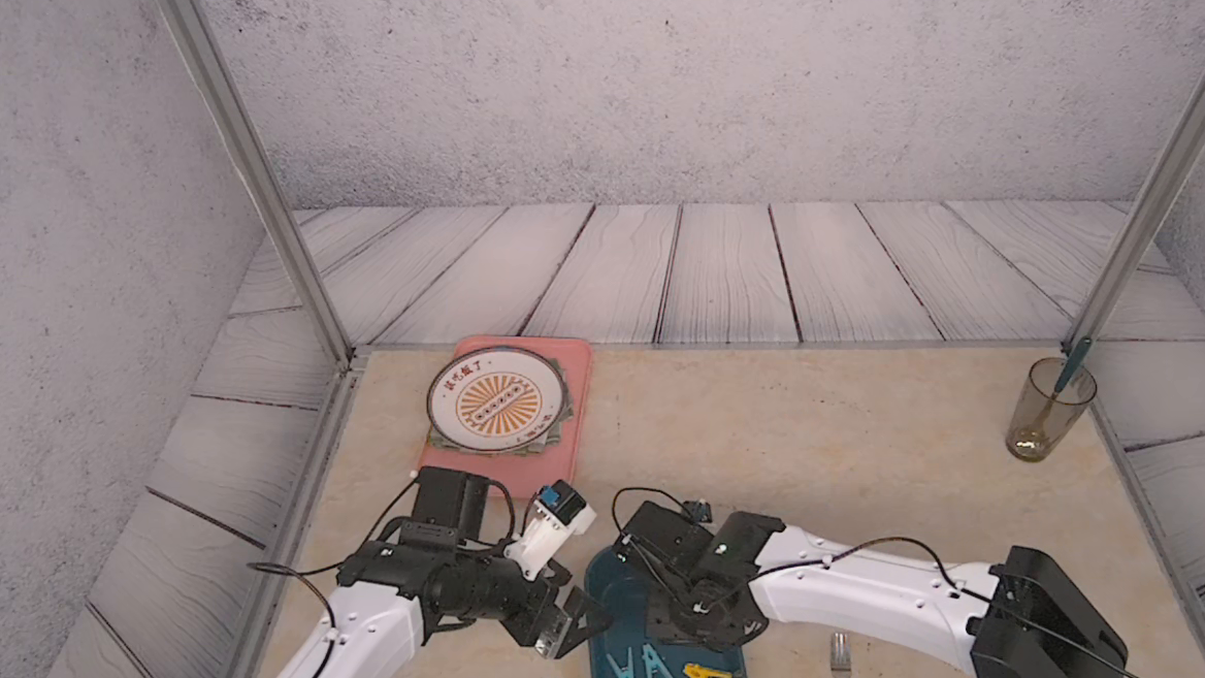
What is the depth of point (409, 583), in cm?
58.2
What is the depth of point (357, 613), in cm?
54.6
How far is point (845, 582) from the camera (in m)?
0.560
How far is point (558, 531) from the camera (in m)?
0.742
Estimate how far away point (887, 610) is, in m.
0.532
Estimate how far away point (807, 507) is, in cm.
104.7
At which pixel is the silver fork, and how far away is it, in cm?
(842, 666), 90.5 cm
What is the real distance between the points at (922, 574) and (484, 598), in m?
0.377
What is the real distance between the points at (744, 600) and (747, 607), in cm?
1.2
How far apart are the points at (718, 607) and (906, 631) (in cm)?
15.3
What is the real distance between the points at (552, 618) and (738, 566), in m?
0.211
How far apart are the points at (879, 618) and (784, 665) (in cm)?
39.7
